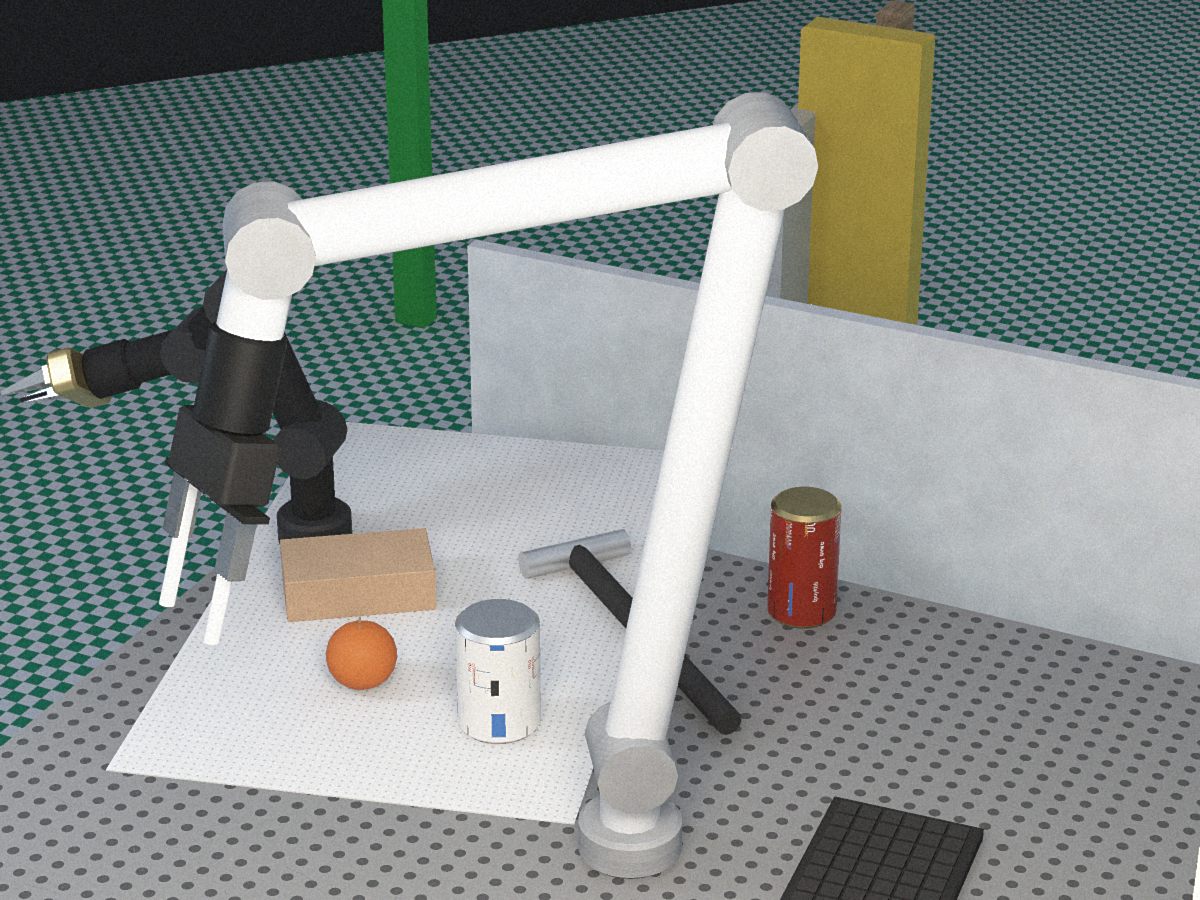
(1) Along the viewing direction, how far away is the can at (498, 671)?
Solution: 7.6 ft
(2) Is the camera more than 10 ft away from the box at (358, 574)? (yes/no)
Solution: no
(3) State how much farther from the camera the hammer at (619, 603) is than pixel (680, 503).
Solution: 1.6 ft
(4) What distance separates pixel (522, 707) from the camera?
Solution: 7.7 ft
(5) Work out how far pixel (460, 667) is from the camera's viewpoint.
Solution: 7.6 ft
